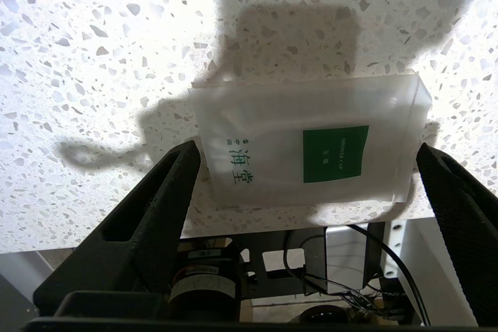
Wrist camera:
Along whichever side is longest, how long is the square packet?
I make the square packet about 9.8 centimeters.
